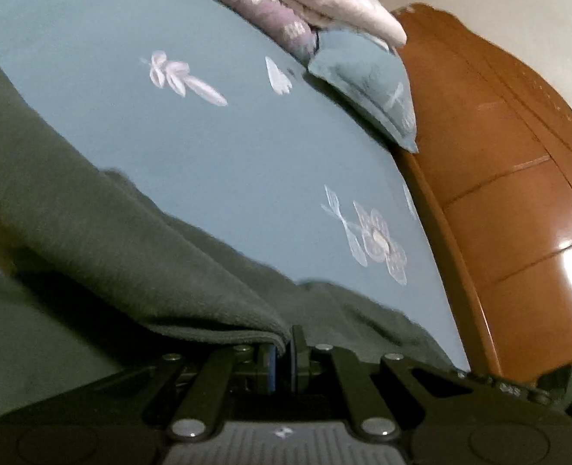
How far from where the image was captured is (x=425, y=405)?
6.2 cm

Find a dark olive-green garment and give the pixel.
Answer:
[71, 233]

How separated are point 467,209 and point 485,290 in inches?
8.67

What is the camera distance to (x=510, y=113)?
763 millimetres

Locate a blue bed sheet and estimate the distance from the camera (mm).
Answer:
[209, 151], 313 mm

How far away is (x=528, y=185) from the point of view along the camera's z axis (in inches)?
26.16

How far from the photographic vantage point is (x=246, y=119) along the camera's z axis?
0.402m

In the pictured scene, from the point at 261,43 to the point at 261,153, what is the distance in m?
0.405

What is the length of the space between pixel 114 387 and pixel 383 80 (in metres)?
0.873

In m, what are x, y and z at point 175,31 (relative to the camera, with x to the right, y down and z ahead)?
(-0.158, -0.296, 0.387)

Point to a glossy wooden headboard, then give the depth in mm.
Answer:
(538,233), 611 mm

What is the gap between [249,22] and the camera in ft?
2.181

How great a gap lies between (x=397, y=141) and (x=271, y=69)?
0.470 m

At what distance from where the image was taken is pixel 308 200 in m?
0.415

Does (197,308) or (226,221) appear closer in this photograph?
(197,308)

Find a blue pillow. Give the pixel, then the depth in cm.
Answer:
(369, 82), 74.1 cm

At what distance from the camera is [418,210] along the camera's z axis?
841mm

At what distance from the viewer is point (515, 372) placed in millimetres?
542

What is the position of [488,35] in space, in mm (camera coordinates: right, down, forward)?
(836, -843, 964)

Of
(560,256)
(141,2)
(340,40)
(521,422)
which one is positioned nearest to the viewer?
(521,422)
